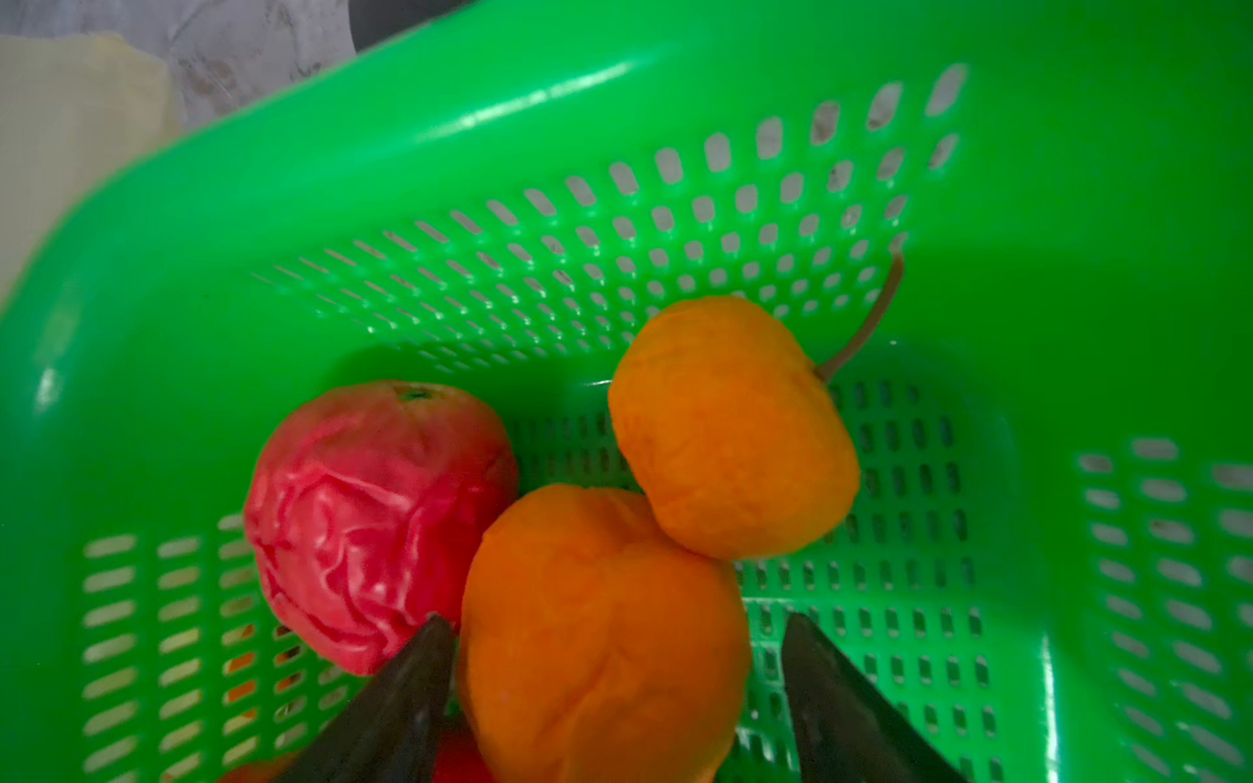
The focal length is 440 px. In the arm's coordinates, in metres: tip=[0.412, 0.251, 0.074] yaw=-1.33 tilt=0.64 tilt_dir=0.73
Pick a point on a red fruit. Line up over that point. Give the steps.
Red fruit: at (379, 522)
Going straight down, the gripper lands at: (612, 636)
Gap right in the picture ≈ -0.050 m
Gap up in the picture ≈ 0.023 m
Picture right, in the arm's axes = (cos(yaw), sin(yaw)) = (cos(-1.33), sin(-1.33)) = (0.238, -0.971)
Picture up, in the arm's axes = (-sin(yaw), cos(yaw)) = (0.971, 0.238)
Move = gap right * picture right + gap up * picture up = -0.050 * (0.238, -0.971) + 0.023 * (0.971, 0.238) = (0.010, 0.054) m
New position = tip + move = (0.412, 0.251) + (0.010, 0.054) = (0.422, 0.305) m
Length of the move = sqrt(0.010^2 + 0.054^2) = 0.055 m
Lined up already (within 0.02 m)? 0.055 >= 0.02, so no
